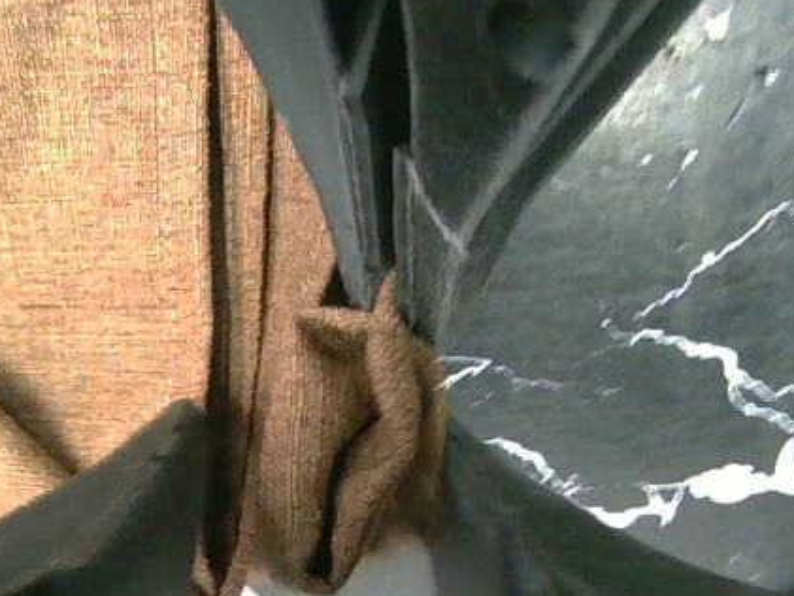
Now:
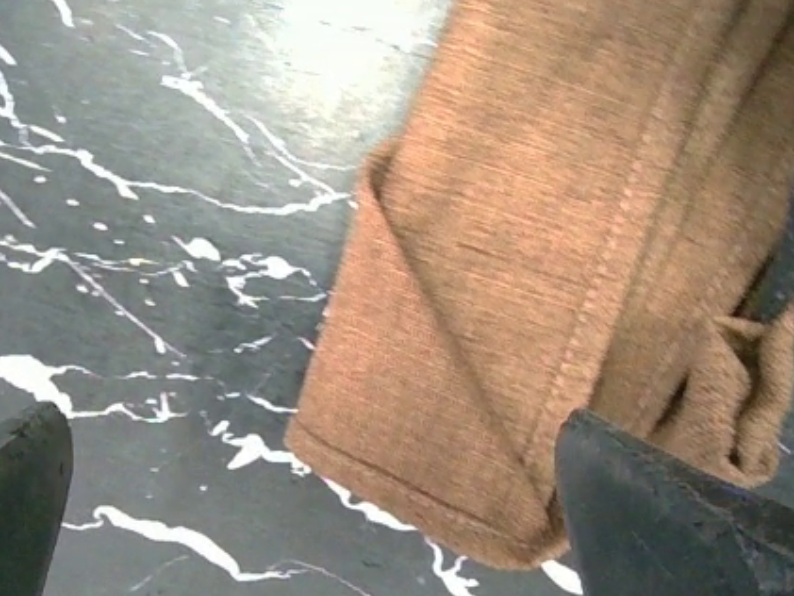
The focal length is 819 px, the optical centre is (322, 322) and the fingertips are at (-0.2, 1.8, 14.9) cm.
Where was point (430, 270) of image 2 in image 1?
[6, 348]
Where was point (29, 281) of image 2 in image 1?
out of view
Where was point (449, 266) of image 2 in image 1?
[25, 336]
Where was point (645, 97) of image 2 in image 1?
[143, 52]
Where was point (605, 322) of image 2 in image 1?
[196, 346]
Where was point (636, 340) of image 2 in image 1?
[271, 346]
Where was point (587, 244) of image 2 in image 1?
[146, 256]
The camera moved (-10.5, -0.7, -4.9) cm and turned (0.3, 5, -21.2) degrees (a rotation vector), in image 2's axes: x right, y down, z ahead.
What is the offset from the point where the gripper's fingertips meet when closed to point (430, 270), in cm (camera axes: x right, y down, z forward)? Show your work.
Match in image 1: (6, 348)
Lens distortion: small
With the camera's turn undone = (6, 348) rotated by (-0.3, -5, 21.2) degrees = (-66, 219)
Parallax in x = -66 − 430 = -496 px
Pixels from centre = -66 − 322 = -388 px
Depth = (focal length × move right − pixels from centre × move ahead) / parallax = (819 × (-10.5) − (-388) × (-4.9)) / (-496) = (-8599.5 − 1901.2) / (-496) = -10500.7 / (-496) = 21.2 cm
Right of the camera = (x − centre x) × depth / focal length = (430 − 322) × 21.2 / 819 = 2.8 cm
Down from the camera = (y − centre y) × depth / focal length = (270 − 322) × 21.2 / 819 = -1.3 cm
From the fingertips = (right, down, depth) − fingertips = (2.8, -1.3, 21.2) − (-0.2, 1.8, 14.9) = (3.0, -3.1, 6.3) cm
If I closed now, would that point be between the fingertips? no
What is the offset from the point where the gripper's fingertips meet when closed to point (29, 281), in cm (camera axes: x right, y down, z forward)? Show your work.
Match in image 1: out of view, so can't triangulate
Estimated depth ≈ 24.3 cm
Right of the camera = (x − centre x) × depth / focal length = (29 − 322) × 24.3 / 819 = -8.7 cm
Down from the camera = (y − centre y) × depth / focal length = (281 − 322) × 24.3 / 819 = -1.2 cm
From the fingertips = (right, down, depth) − fingertips = (-8.7, -1.2, 24.3) − (-0.2, 1.8, 14.9) = (-8.5, -3.0, 9.4) cm
If I closed now, would that point be between the fingertips? no
